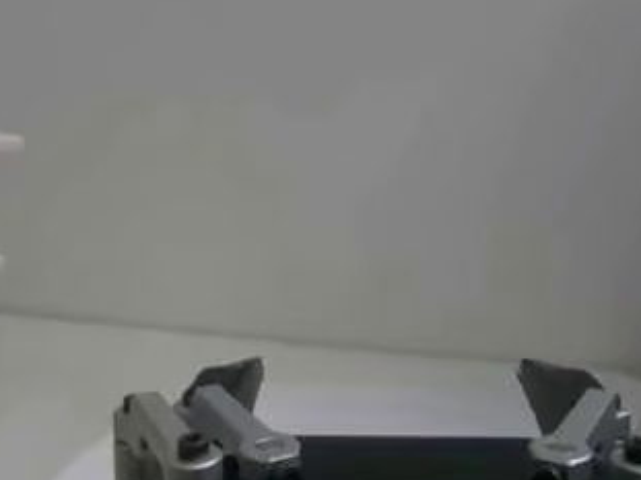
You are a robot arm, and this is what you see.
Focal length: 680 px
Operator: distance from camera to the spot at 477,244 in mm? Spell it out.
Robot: Six hundred ten millimetres
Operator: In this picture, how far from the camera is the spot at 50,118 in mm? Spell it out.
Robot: Six hundred fourteen millimetres
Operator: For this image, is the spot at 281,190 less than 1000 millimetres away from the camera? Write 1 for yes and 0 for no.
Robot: 1
